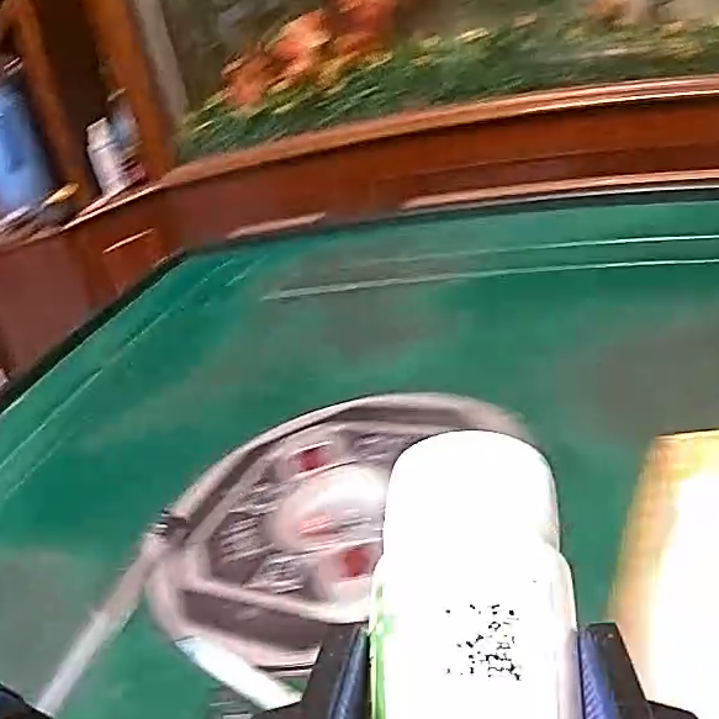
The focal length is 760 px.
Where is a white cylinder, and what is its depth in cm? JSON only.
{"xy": [474, 681], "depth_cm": 10.3}
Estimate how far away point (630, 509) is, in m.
0.318
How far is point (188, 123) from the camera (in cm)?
147.2
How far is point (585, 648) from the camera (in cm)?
11.4
